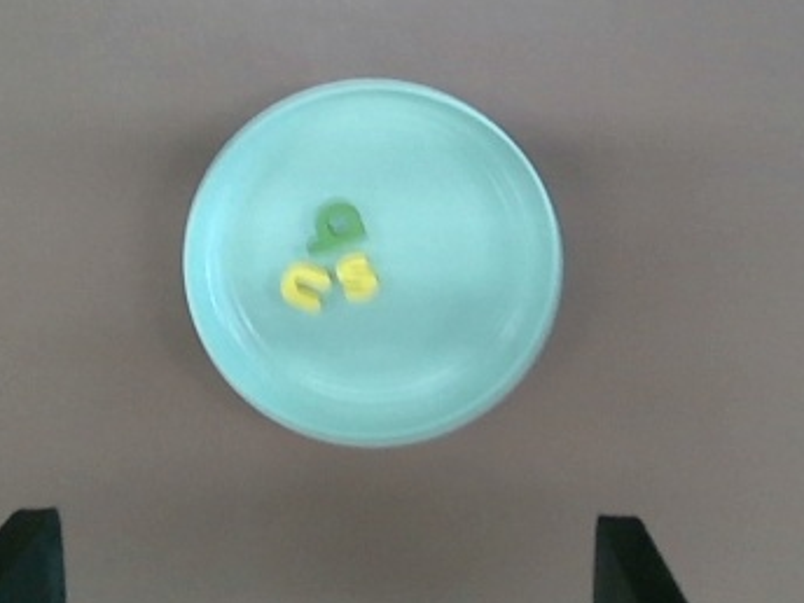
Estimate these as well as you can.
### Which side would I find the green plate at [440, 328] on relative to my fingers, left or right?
right

